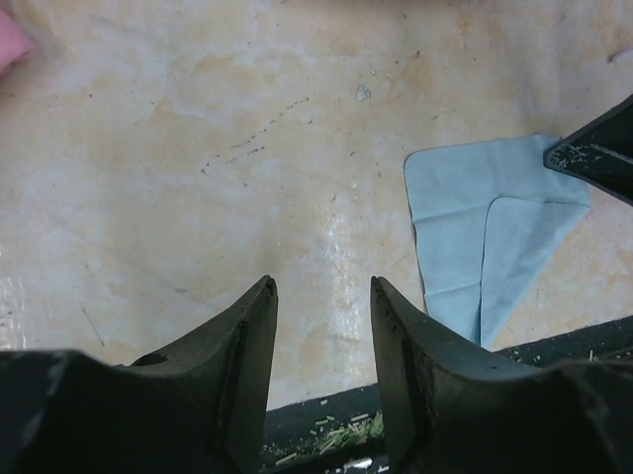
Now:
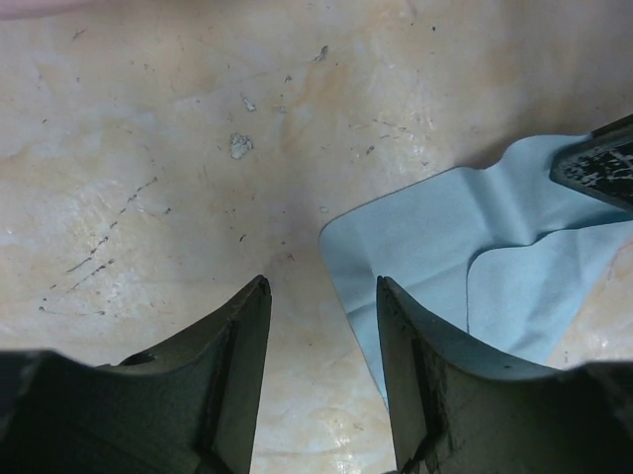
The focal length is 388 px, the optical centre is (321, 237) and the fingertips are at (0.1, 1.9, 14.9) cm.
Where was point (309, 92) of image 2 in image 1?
[406, 73]
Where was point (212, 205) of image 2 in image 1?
[338, 126]
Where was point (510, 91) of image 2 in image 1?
[511, 104]
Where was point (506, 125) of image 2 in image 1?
[508, 124]
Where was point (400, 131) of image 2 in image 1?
[452, 111]
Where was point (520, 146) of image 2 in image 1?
[516, 139]
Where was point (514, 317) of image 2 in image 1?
[512, 253]
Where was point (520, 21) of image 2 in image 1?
[517, 68]
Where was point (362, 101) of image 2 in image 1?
[434, 87]
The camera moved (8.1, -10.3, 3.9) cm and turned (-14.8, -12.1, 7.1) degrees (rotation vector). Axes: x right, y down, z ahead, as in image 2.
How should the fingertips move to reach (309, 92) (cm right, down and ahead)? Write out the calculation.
In image 1: (406, 73)
Lens distortion: small
Corrected for the turn = (406, 73) rotated by (14.8, 12.1, -7.1) degrees = (487, -101)
Disparity in y = -101 - 92 = -193 px
Pixels from centre = -101 - 237 = -338 px
Depth = (focal length * move down - pixels from centre * move ahead) / disparity = (388 * (-10.3) - (-338) * 3.9) / (-193) = (-3996.4 - (-1318.2)) / (-193) = -2678.2 / (-193) = 13.9 cm
Right of the camera = (x - centre x) * depth / focal length = (309 - 321) * 13.9 / 388 = -0.4 cm
Down from the camera = (y - centre y) * depth / focal length = (92 - 237) * 13.9 / 388 = -5.2 cm
From the fingertips = (right, down, depth) - fingertips = (-0.4, -5.2, 13.9) - (0.1, 1.9, 14.9) = (-0.5, -7.1, -1.0) cm
Between the fingers? no
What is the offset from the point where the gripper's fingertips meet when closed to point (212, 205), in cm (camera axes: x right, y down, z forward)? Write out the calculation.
In image 1: (338, 126)
Lens distortion: small
Corrected for the turn = (338, 126) rotated by (14.8, 12.1, -7.1) degrees = (407, -7)
Disparity in y = -7 - 205 = -212 px
Pixels from centre = -7 - 237 = -244 px
Depth = (focal length * move down - pixels from centre * move ahead) / disparity = (388 * (-10.3) - (-244) * 3.9) / (-212) = (-3996.4 - (-951.6)) / (-212) = -3044.8 / (-212) = 14.4 cm
Right of the camera = (x - centre x) * depth / focal length = (212 - 321) * 14.4 / 388 = -4.0 cm
Down from the camera = (y - centre y) * depth / focal length = (205 - 237) * 14.4 / 388 = -1.2 cm
From the fingertips = (right, down, depth) - fingertips = (-4.0, -1.2, 14.4) - (0.1, 1.9, 14.9) = (-4.1, -3.1, -0.5) cm
Between the fingers? no
